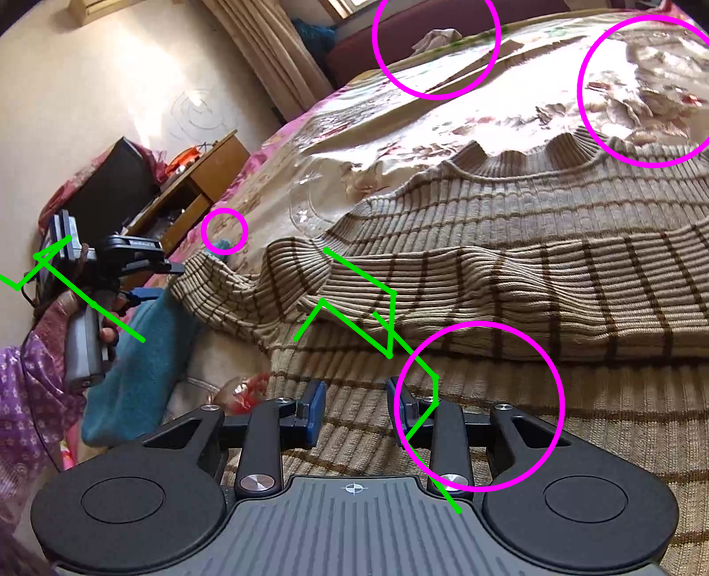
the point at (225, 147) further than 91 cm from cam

yep

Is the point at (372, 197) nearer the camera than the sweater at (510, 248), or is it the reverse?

the sweater at (510, 248)

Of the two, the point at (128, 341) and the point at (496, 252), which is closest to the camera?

the point at (496, 252)

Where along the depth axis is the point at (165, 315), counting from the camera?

36.1 cm

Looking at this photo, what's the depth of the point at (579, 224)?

17.2 cm

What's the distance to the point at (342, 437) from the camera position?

17.5 cm

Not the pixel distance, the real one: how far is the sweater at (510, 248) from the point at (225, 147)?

155.0 cm

